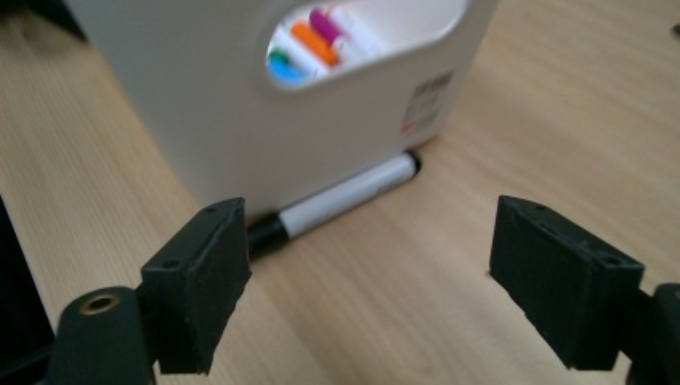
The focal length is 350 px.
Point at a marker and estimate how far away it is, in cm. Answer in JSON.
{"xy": [303, 215], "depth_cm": 17.6}
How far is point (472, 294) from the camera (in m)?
0.17
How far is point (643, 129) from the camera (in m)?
0.24
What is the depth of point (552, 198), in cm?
20.5
